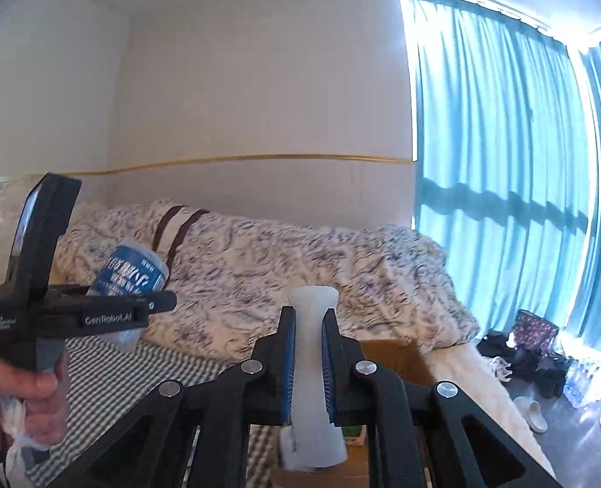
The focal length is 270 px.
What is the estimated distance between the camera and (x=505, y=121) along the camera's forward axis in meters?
1.112

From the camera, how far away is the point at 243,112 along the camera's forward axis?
4.336 feet

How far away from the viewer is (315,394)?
109 mm

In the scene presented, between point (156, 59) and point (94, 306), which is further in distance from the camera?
point (156, 59)

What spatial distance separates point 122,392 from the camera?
1.439 feet

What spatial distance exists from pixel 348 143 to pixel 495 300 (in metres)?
1.328

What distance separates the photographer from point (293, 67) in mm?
1225

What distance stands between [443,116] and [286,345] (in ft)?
5.070

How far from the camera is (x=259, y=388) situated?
76 mm

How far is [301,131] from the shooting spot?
1.294m

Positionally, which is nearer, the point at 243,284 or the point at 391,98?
the point at 243,284

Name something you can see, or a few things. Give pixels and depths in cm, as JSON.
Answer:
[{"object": "white tube", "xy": [311, 370], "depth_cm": 11.2}, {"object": "floral duvet", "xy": [308, 266], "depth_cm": 83.3}, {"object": "cardboard box", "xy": [394, 349], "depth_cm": 43.4}]

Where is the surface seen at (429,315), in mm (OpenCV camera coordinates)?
(307, 171, 571)

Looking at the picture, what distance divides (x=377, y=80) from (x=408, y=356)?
1311 millimetres

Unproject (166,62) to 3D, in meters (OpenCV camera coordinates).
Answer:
(-0.909, -1.220, 1.322)

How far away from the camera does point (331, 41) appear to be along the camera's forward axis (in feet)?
3.791

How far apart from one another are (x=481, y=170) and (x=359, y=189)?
74.6 cm

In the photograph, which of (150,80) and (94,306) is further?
(150,80)
